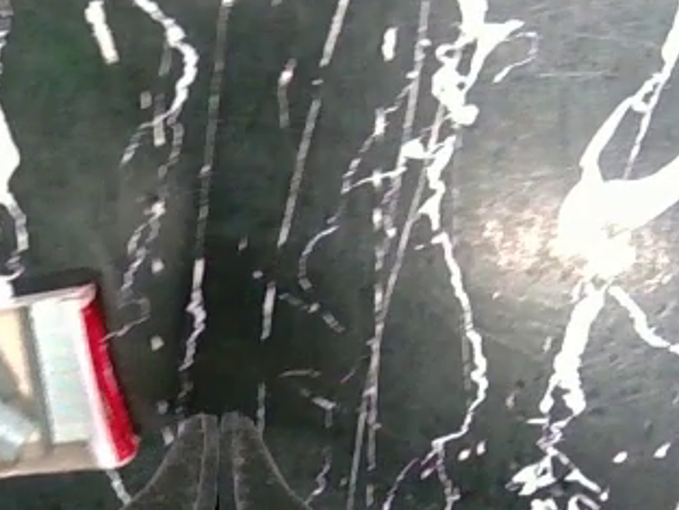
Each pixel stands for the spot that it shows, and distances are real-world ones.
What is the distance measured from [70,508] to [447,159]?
0.377 feet

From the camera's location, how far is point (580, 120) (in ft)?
0.527

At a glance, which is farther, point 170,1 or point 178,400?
point 178,400

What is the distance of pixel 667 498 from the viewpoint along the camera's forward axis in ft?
0.609

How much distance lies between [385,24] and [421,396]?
0.074 metres

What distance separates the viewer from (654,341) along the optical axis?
0.571 feet

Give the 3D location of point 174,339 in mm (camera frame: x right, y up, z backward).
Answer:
(-34, -18, -175)

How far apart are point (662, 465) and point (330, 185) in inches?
3.60

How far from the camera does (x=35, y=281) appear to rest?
0.559ft

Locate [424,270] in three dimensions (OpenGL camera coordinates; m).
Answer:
(0.016, -0.003, -0.170)

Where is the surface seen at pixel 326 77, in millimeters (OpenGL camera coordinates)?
(-3, 32, -158)

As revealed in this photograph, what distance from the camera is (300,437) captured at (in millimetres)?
182

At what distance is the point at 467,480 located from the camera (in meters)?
0.185

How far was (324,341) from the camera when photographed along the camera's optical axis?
0.175 metres

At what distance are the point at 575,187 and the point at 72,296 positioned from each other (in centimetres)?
10.0

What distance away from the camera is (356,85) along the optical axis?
159 millimetres

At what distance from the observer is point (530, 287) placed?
0.560 ft

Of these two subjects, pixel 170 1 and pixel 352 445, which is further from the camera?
pixel 352 445

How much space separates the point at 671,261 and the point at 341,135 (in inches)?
2.62
